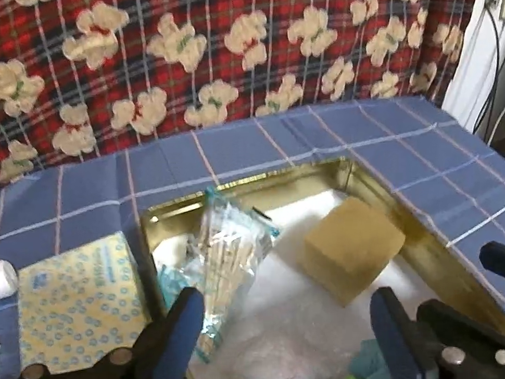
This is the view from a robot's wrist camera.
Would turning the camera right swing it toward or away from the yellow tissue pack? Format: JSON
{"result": "away from"}

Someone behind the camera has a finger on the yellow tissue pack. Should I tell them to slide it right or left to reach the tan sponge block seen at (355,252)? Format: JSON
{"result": "right"}

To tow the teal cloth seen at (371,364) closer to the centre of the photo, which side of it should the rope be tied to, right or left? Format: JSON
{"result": "left"}

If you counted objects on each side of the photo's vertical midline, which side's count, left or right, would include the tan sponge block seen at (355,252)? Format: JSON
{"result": "right"}

